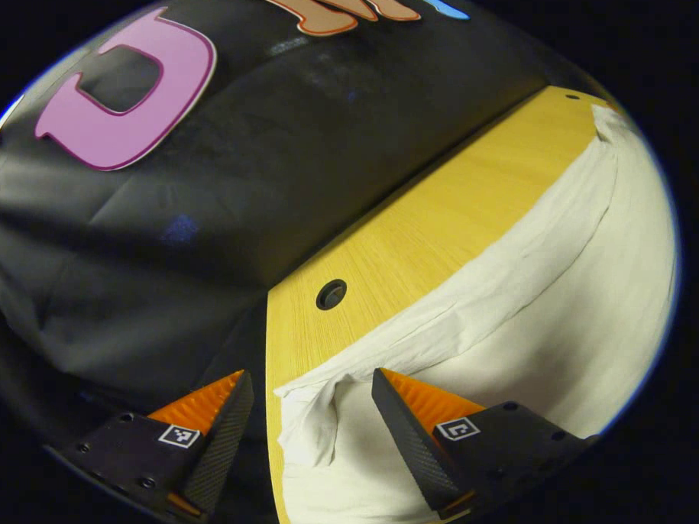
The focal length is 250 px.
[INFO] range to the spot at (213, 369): 409 millimetres
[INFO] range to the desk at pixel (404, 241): 333 millimetres
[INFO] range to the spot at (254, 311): 447 millimetres
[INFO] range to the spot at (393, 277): 296 millimetres
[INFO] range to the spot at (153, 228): 271 millimetres
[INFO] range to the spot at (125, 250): 258 millimetres
